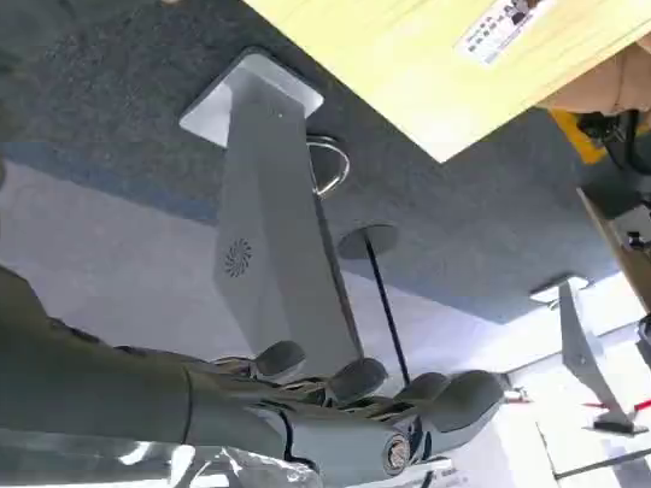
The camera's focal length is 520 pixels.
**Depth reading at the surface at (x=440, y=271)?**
2.94m

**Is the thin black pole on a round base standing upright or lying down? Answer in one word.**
Upright

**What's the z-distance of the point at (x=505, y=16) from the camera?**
0.47m

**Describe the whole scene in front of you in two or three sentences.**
I see an indoor space at a tilted angle, with a dark grey floor meeting a paler one. A large grey pedestal with a swirl of small marks on its side is in the middle, near a thin black pole on a round base. A pale yellow wood-grained surface with a white label is at the top, and a bright, glassy area is at the lower right.

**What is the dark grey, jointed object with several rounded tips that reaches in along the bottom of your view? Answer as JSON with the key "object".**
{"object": "robotic hand"}

